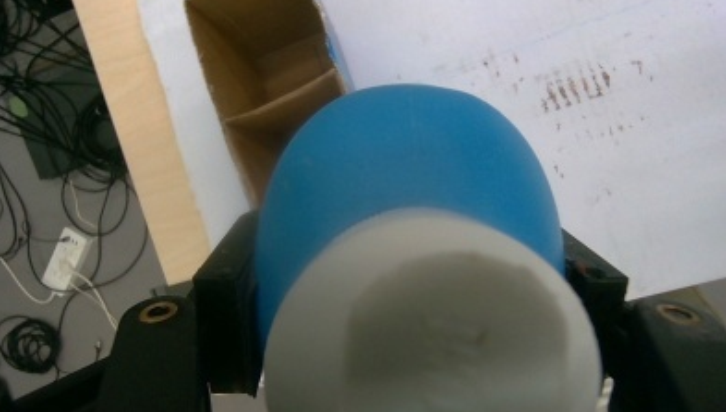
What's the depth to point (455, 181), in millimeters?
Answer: It's 80 mm away.
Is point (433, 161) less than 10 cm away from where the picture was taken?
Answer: yes
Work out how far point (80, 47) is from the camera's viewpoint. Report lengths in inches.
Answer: 45.2 in or so.
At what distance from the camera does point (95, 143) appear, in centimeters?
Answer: The depth is 117.3 cm.
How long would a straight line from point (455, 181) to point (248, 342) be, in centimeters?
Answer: About 5.3 cm.
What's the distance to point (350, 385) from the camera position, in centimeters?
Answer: The depth is 6.0 cm.
